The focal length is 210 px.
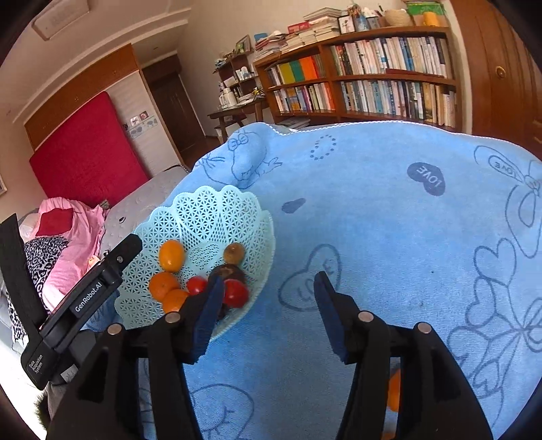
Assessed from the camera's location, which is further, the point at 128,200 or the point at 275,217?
the point at 128,200

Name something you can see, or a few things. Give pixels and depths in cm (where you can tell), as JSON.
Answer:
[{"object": "towel", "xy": [390, 217], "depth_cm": 22.3}, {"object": "orange", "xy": [394, 394]}]

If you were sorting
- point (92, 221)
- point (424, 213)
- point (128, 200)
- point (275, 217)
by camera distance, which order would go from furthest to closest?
point (128, 200), point (92, 221), point (275, 217), point (424, 213)

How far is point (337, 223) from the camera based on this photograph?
0.245m

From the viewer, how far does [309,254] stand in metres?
0.228

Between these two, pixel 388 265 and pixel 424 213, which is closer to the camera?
pixel 388 265

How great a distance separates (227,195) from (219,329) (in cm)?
17.4

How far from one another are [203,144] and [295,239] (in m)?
4.618

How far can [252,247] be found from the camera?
24.6cm

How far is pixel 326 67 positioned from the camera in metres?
1.019

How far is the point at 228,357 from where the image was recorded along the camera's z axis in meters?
0.168

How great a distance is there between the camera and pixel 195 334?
0.070m

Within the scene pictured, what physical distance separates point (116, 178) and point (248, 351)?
3.407m

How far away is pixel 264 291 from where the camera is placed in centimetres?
21.3

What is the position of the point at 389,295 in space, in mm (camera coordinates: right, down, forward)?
(112, 67, 163)

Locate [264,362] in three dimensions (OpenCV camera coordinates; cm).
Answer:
(-0.4, 12.4, 15.7)

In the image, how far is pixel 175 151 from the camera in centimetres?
322.7

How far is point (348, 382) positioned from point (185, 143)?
549.3cm
